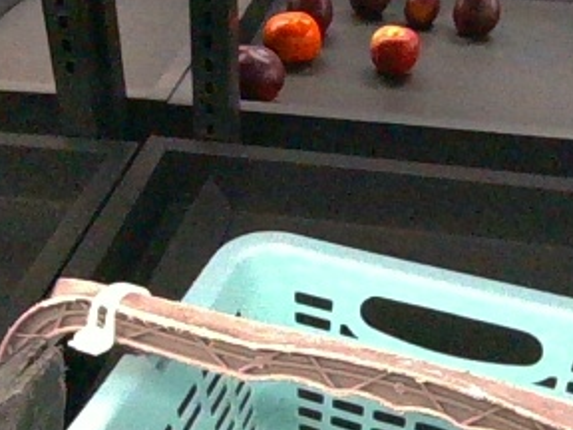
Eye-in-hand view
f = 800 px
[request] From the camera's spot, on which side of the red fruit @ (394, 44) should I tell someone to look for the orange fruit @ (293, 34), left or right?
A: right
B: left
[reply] B
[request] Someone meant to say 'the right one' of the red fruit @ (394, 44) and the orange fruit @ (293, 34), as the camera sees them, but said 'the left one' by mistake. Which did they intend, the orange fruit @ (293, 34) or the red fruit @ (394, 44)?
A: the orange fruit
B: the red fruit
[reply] B
